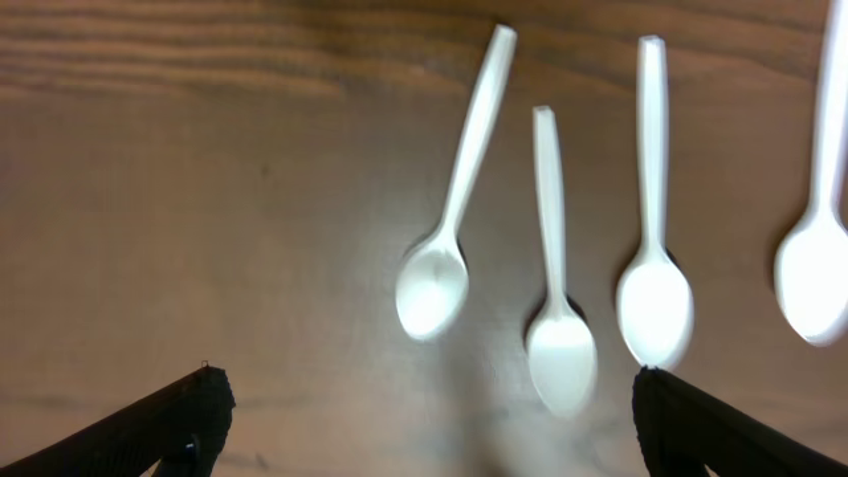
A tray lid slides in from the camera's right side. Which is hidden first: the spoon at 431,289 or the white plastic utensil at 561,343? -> the white plastic utensil
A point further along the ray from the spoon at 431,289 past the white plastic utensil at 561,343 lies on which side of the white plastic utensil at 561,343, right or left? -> right
